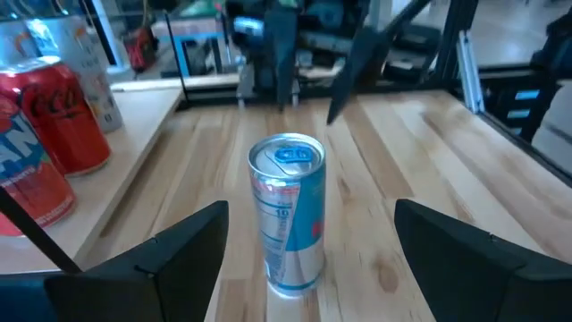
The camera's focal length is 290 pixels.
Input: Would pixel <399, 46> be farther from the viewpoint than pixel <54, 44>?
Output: no
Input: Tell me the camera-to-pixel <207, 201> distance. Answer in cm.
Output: 36.0 centimeters
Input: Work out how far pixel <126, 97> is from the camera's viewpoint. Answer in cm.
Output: 53.7 centimeters
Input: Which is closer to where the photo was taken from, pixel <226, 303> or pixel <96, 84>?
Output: pixel <226, 303>
